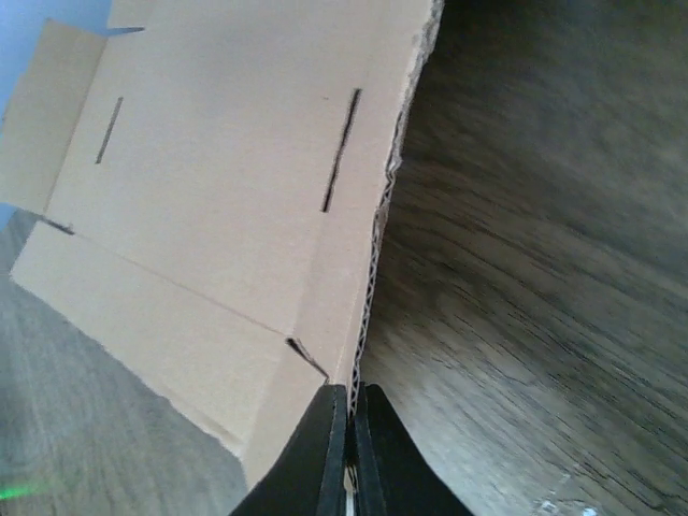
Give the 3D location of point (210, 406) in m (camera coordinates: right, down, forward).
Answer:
(-0.066, 0.075, 0.211)

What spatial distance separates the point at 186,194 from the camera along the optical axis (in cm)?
26.6

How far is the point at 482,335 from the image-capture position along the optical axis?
15.7cm

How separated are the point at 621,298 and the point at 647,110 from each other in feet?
0.239

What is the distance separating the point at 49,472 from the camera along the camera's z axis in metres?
0.260

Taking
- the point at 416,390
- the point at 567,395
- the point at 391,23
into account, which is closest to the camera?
the point at 567,395

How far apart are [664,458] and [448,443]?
0.063 meters

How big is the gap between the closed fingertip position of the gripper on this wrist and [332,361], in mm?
84

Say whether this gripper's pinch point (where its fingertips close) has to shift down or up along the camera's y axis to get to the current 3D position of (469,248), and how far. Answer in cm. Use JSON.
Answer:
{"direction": "up", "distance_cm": 3.8}

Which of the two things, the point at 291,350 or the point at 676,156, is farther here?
the point at 291,350

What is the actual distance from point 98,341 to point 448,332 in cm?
23.5

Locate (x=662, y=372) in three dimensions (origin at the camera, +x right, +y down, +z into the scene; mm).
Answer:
(98, 35, 126)

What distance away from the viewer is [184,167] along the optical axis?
0.275 m

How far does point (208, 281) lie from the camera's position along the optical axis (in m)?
0.235

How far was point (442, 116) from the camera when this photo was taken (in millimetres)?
199

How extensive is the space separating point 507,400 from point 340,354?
6.7cm

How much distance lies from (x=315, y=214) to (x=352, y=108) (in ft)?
0.202

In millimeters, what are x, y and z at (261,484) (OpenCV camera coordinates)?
(-11, 30, 56)

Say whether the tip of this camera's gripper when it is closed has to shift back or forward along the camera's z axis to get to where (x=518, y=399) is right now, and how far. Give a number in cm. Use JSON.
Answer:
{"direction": "forward", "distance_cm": 4.8}

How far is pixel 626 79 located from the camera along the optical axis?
6.36 inches

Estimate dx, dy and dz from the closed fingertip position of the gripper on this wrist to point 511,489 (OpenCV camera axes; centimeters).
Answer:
(5.4, 4.1, 4.1)

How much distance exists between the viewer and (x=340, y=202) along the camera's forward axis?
0.680 ft

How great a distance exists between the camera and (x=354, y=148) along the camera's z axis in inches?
8.42

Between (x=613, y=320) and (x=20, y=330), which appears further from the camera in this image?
(x=20, y=330)

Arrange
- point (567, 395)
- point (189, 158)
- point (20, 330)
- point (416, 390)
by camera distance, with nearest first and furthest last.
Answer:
point (567, 395)
point (416, 390)
point (189, 158)
point (20, 330)
